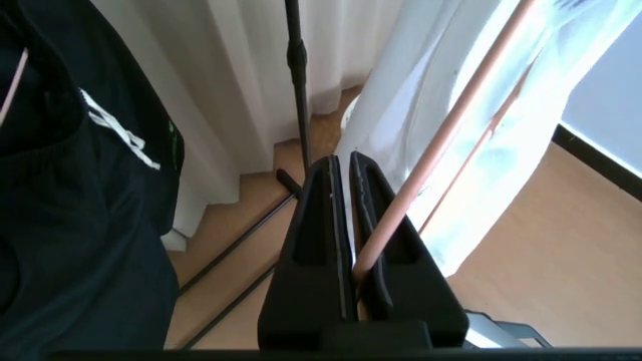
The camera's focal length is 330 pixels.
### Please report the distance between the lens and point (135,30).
629 mm

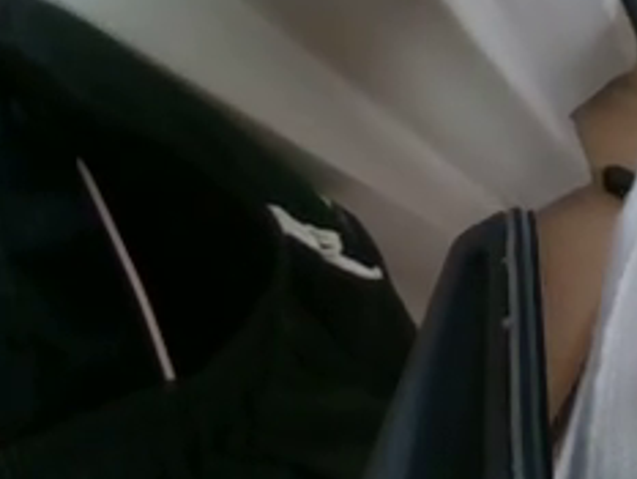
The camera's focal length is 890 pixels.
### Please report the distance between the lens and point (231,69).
794 mm

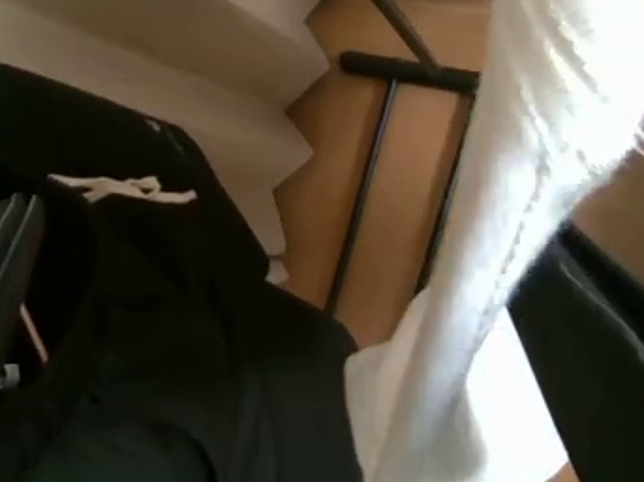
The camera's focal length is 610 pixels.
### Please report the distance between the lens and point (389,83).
1291 mm

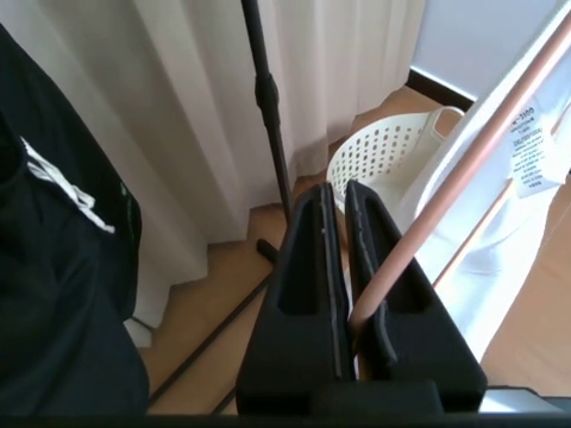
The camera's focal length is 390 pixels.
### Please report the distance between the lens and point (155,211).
954 mm

